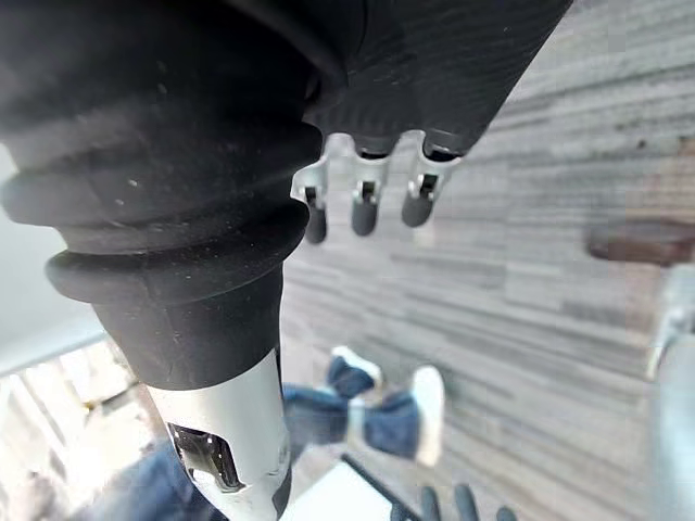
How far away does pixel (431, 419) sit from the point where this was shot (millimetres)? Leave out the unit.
818
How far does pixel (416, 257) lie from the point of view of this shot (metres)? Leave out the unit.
0.760
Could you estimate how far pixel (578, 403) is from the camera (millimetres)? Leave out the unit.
590
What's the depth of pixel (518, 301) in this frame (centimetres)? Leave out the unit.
61.5
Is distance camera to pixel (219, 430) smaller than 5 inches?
yep
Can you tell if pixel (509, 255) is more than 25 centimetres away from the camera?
yep
